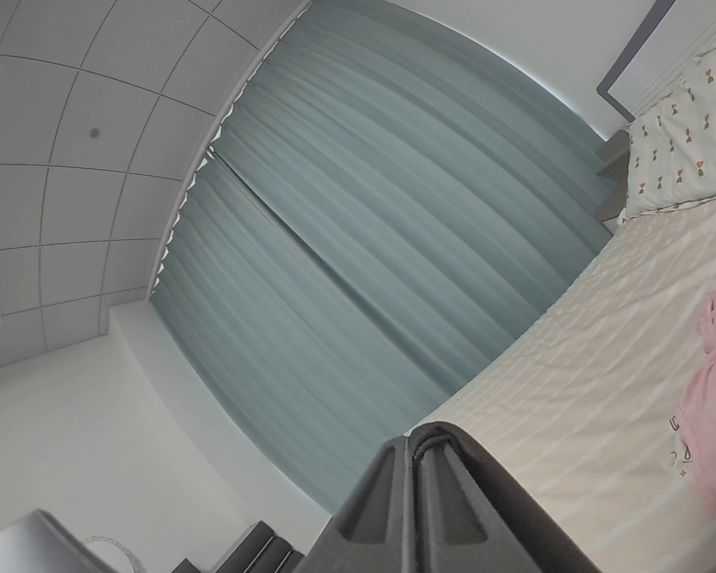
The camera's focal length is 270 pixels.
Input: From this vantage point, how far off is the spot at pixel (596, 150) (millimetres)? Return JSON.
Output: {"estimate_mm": 998}
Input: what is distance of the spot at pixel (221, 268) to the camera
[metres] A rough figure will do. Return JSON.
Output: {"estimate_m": 2.07}
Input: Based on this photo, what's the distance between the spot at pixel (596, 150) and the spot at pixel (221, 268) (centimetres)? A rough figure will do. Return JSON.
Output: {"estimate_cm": 260}
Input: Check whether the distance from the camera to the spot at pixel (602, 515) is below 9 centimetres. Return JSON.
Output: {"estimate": false}
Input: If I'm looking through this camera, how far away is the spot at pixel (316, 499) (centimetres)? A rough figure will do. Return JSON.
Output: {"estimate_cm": 204}
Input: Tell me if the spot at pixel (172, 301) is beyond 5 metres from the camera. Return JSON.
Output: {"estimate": false}
